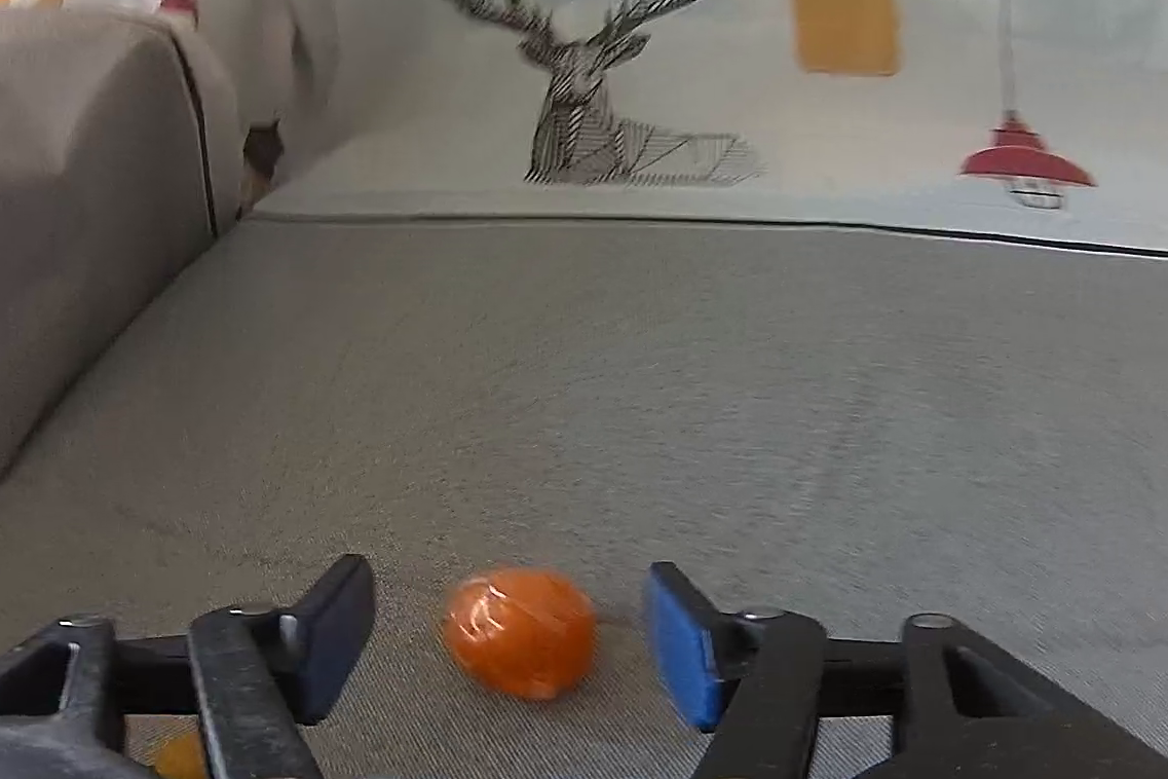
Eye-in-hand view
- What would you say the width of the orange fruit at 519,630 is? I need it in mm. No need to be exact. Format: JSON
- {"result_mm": 40}
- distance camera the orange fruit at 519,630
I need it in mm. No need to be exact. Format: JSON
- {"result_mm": 188}
